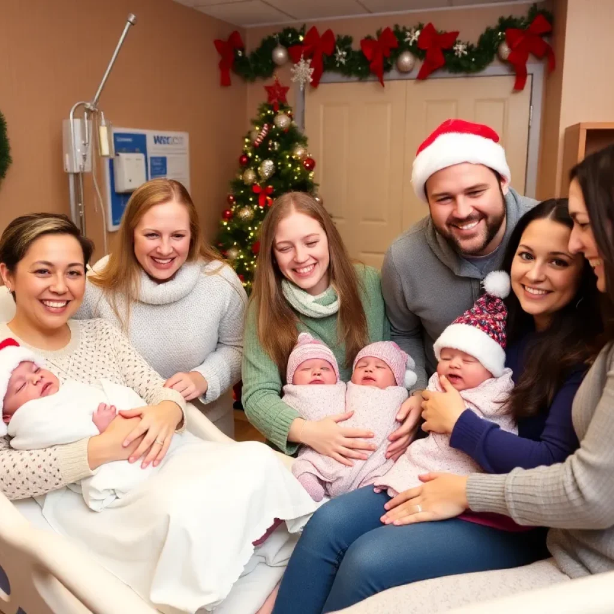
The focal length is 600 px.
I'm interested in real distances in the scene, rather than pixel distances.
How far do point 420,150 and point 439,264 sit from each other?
0.37 metres

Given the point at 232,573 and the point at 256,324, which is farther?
the point at 256,324

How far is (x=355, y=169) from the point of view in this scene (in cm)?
465

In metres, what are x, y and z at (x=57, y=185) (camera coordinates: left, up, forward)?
(1.33, 0.65, 3.20)

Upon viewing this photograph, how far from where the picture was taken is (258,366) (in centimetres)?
179

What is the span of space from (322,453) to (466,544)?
43 cm

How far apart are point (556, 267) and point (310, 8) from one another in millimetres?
3463

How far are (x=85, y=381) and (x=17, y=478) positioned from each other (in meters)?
0.34

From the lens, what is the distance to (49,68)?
310 centimetres

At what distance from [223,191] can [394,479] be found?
144 inches

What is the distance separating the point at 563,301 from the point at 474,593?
66 cm

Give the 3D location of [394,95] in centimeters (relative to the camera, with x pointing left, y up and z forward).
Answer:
(-64, 155, 439)

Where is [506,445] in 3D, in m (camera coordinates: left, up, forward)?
(-0.42, -0.29, 1.26)

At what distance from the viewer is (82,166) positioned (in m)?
3.03

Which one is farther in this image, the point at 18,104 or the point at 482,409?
the point at 18,104

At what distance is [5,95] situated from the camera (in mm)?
2865

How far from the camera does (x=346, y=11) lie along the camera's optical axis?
4184 mm

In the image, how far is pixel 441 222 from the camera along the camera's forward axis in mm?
1742

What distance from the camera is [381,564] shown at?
121cm

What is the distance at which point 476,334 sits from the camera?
4.78 ft

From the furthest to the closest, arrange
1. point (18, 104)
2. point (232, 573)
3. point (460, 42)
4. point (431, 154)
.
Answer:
point (460, 42) > point (18, 104) > point (431, 154) > point (232, 573)

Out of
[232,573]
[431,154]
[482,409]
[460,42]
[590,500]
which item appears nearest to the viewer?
[590,500]

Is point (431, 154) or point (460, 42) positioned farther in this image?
point (460, 42)
